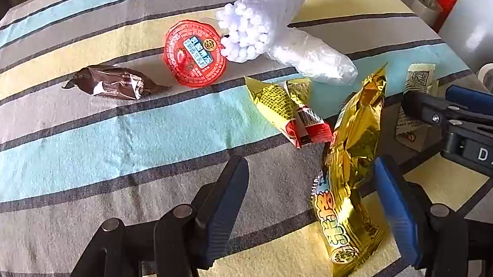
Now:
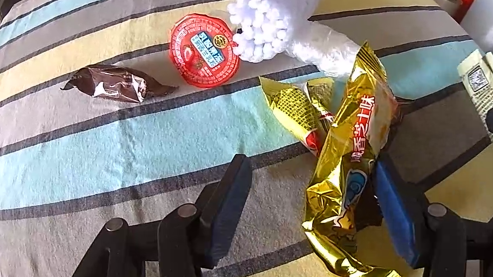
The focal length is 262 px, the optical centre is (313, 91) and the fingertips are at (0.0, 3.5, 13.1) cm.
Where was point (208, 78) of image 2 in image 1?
[198, 78]
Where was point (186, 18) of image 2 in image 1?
[180, 24]
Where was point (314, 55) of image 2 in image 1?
[292, 58]
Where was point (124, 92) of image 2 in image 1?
[122, 91]
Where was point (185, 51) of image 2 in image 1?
[178, 53]
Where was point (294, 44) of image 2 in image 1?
[275, 48]
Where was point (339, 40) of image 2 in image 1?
[315, 44]
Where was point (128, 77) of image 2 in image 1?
[127, 77]
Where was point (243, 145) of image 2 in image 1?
[230, 137]
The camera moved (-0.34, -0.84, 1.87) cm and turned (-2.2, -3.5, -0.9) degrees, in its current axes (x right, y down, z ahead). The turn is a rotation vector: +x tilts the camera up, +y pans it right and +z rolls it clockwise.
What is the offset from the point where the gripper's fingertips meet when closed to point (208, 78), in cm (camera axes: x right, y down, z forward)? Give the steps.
In image 1: (198, 78)
Lens distortion: small
With the camera's turn undone = (198, 78) rotated by (2.2, 3.5, 0.9) degrees = (217, 67)
Shift in y = 67 - 78 = -11 px
Pixels from centre = 67 - 91 = -24 px
Depth = (focal length · move down - pixels from centre · move ahead) / shift = (262 · (-0.84) - (-24) · 1.87) / (-11) = (-220.08 - (-44.88)) / (-11) = -175.2 / (-11) = 15.9 cm
Right of the camera ≈ -6.8 cm
Down from the camera ≈ -0.8 cm
Offset = (right, down, depth) - fingertips = (-6.8, -0.8, 15.9) - (0.0, 3.5, 13.1) = (-6.8, -4.3, 2.8) cm
Is that point where the fingertips would close? no
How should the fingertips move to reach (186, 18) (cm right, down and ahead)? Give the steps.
In image 1: (180, 24)
Lens distortion: too large to triangulate
Depth by eye ≈ 13.1 cm
Right of the camera ≈ -7.1 cm
Down from the camera ≈ -4.1 cm
Offset = (right, down, depth) - fingertips = (-7.1, -4.1, 13.1) - (0.0, 3.5, 13.1) = (-7.1, -7.6, 0.0) cm
Is that point where the fingertips would close? no
